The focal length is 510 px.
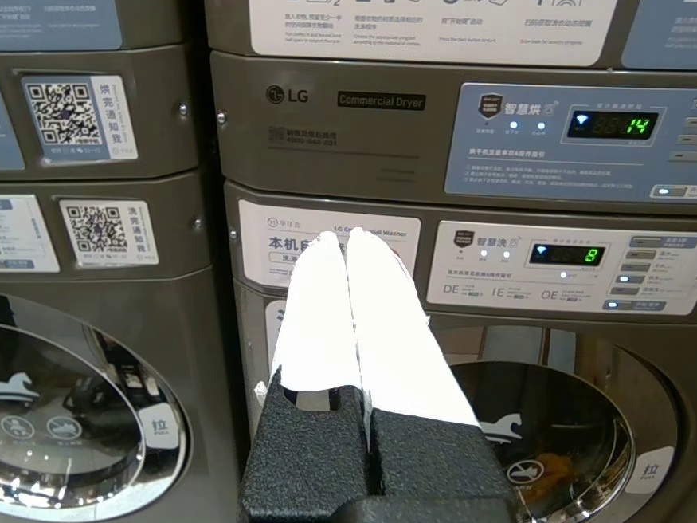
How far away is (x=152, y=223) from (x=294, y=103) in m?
0.228

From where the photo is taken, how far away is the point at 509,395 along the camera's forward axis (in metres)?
0.699

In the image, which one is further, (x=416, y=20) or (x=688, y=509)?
(x=688, y=509)

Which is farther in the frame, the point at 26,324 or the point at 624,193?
the point at 26,324

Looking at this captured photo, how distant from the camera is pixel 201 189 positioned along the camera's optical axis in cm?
58.5

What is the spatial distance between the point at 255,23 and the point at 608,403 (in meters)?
0.632

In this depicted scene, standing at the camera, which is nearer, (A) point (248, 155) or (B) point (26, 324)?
(A) point (248, 155)

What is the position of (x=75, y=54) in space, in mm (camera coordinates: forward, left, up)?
(464, 255, 193)

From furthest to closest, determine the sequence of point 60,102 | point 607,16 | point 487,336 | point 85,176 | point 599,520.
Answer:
point 599,520
point 487,336
point 85,176
point 60,102
point 607,16

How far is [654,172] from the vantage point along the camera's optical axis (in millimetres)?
499

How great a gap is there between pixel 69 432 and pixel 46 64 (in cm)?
58.3

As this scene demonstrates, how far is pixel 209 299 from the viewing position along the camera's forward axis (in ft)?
2.207

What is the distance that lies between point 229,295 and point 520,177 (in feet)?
1.297

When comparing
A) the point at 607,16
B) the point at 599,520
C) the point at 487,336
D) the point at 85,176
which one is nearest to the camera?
the point at 607,16

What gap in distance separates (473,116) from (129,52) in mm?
319

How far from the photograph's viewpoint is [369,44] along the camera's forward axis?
0.439 meters

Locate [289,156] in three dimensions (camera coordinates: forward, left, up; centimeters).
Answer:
(50.3, 5.8, 10.2)

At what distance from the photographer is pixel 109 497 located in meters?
0.870

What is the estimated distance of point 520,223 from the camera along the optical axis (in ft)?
1.734

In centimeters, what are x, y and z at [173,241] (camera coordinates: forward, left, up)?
(59.8, 20.7, 2.4)

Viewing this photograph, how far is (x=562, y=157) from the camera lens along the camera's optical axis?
486mm

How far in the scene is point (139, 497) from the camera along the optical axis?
0.870 meters

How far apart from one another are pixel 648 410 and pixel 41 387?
0.849 meters
